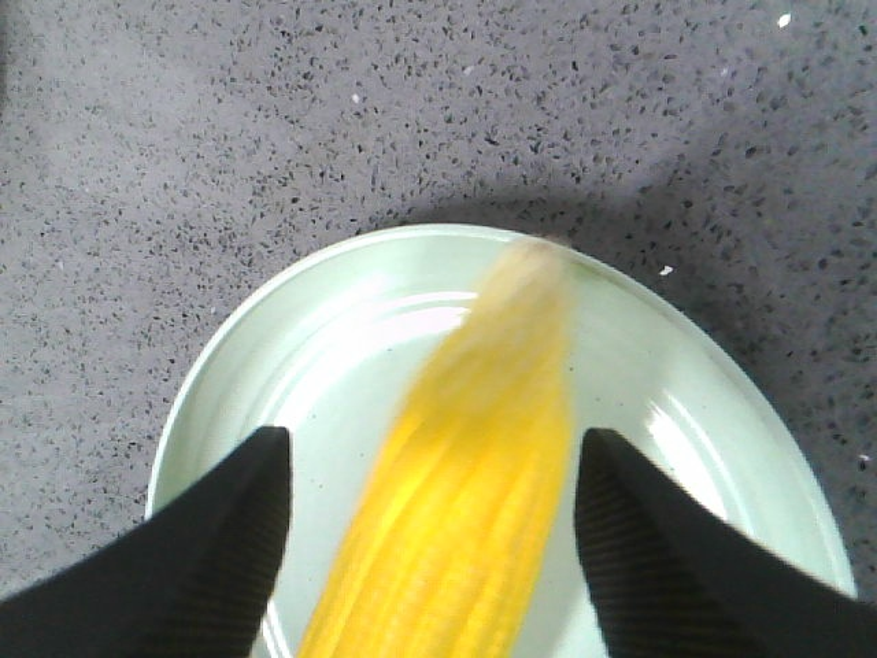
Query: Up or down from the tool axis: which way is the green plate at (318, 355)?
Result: Down
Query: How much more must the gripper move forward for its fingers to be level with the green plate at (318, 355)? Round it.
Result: 9 centimetres
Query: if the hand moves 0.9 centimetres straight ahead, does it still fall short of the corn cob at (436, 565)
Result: Yes
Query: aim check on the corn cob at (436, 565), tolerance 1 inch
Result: No
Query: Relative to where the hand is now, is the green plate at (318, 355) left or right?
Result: Left
